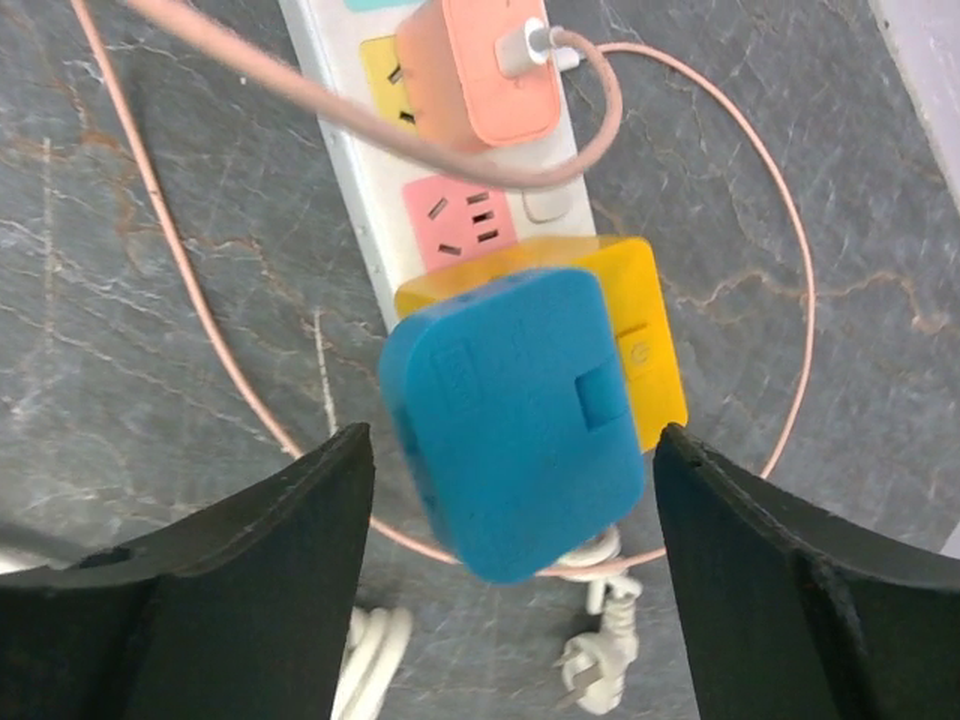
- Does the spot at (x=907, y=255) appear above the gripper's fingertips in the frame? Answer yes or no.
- Yes.
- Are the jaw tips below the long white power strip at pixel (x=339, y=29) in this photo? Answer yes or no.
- Yes.
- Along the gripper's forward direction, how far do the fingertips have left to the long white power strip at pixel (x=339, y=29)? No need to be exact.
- ~11 centimetres.
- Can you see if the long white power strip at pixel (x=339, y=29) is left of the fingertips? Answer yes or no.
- Yes.
